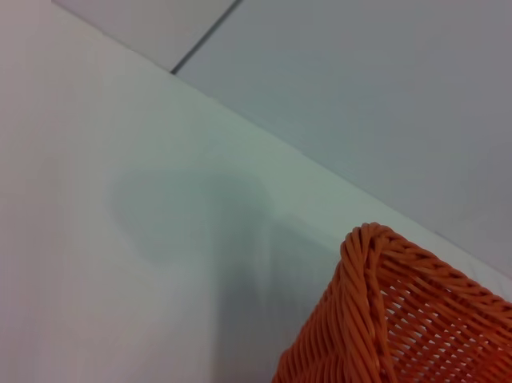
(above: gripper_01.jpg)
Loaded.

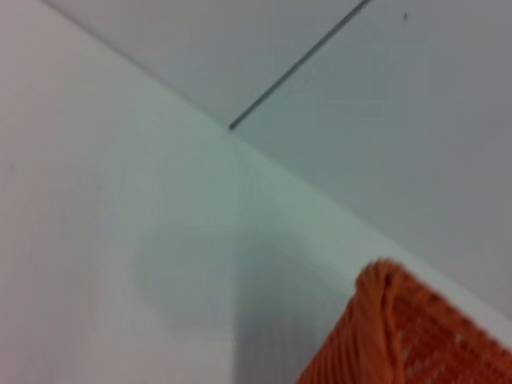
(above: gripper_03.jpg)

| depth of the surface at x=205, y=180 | 0.371 m |
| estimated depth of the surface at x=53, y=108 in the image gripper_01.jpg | 0.288 m |
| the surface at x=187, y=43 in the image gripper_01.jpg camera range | 0.369 m |
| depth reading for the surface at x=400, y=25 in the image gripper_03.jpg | 0.340 m |
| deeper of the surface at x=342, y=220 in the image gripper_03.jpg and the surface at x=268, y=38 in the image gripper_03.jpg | the surface at x=342, y=220 in the image gripper_03.jpg |
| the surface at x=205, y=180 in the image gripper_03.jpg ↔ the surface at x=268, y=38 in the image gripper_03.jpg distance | 0.103 m |
